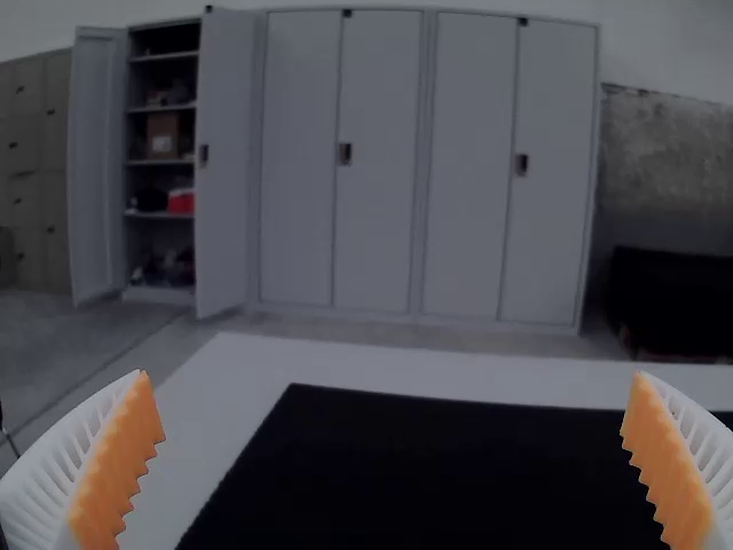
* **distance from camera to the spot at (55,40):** 3.78 m
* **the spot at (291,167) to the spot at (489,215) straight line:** 1.17 m
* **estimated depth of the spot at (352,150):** 3.49 m
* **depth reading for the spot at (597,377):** 1.09 m
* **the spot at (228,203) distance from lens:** 3.47 m
